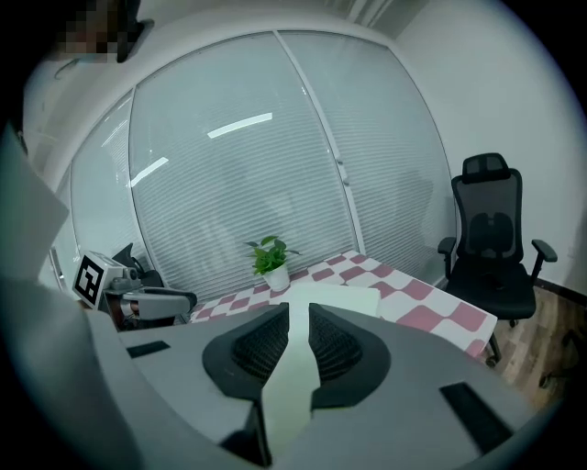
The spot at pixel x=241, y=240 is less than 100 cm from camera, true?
Yep
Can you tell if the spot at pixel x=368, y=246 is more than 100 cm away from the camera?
Nope
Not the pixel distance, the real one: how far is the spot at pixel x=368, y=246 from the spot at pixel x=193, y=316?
93.4 cm
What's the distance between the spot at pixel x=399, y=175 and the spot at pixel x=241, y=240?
95.6 cm
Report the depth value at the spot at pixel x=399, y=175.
68.4 cm
